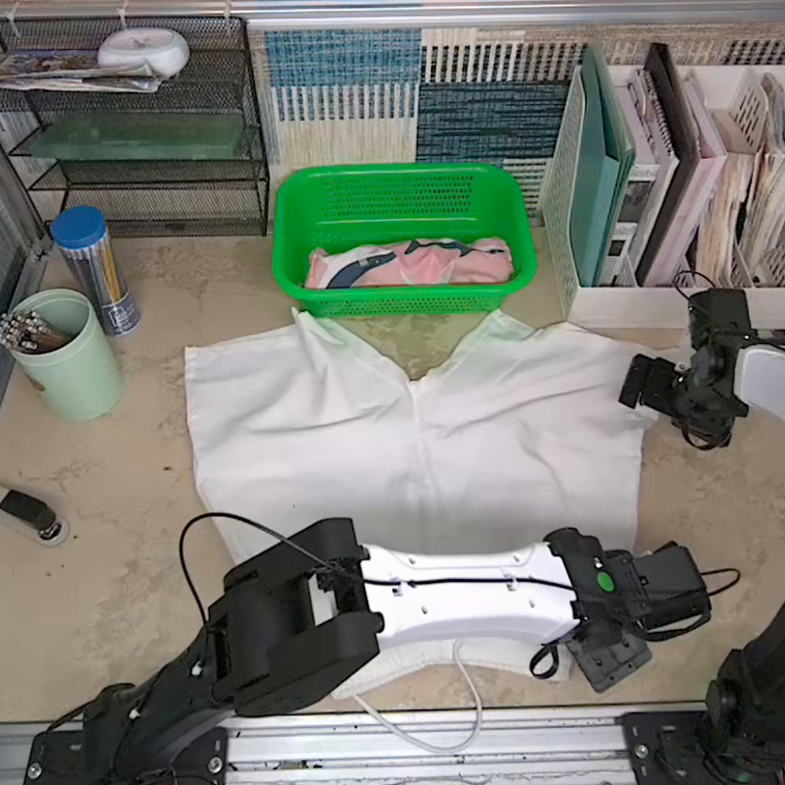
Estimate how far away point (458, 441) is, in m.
0.960
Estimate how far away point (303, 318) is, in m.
1.047
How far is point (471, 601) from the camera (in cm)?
52.0
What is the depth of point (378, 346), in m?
1.071
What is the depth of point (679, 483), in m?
0.940
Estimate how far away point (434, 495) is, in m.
0.908
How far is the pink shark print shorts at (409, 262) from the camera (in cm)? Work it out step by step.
True span: about 29.7 cm
Edges: (307, 266), (511, 257)
Apparent span = sqrt((511 - 307)^2 + (266 - 257)^2) = 204 px
Focal length: about 740 px
Distance = focal length * true span / apparent span = 740 * 29.7 / 204 = 107.7 cm
